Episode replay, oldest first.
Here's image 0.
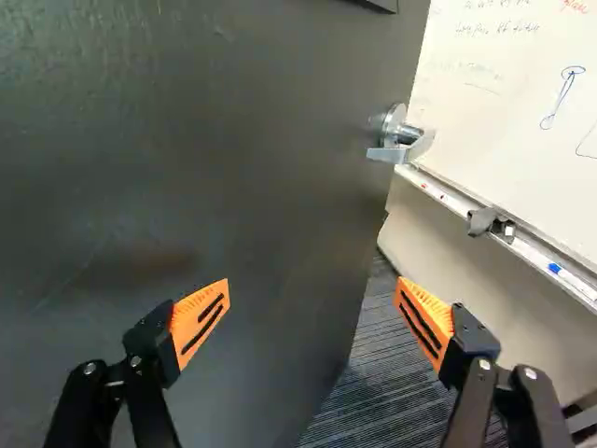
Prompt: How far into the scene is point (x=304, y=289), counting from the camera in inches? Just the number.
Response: 14.5

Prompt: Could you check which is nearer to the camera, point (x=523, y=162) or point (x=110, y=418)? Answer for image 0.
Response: point (x=110, y=418)

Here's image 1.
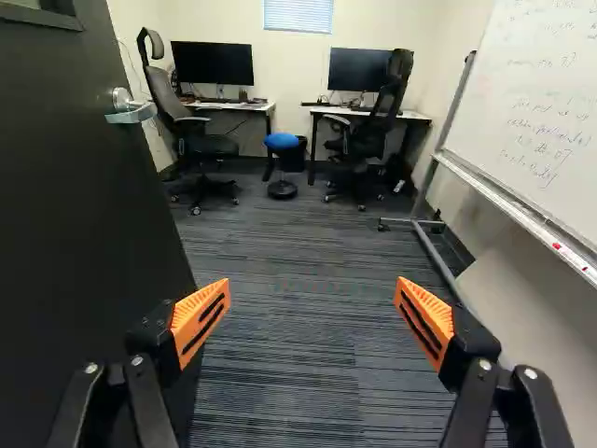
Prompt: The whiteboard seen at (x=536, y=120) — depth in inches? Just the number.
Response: 34.2

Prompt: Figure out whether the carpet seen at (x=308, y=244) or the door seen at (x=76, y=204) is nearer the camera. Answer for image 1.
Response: door

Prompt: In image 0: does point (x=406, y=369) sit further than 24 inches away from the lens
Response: Yes.

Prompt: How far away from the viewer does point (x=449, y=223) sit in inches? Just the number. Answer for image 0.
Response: 42.9

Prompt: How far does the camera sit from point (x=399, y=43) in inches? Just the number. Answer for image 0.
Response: 11.7

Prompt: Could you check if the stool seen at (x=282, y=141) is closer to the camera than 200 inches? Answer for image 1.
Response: Yes.

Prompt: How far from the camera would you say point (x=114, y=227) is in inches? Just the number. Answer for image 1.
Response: 18.9

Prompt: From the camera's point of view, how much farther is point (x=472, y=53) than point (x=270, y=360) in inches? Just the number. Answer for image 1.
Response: 8.9

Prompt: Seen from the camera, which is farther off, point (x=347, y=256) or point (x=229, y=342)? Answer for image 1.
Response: point (x=347, y=256)

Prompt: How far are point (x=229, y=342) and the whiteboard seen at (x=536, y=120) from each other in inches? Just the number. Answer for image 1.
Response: 65.0

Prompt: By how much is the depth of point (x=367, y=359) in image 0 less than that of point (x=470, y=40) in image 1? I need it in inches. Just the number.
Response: 26.8

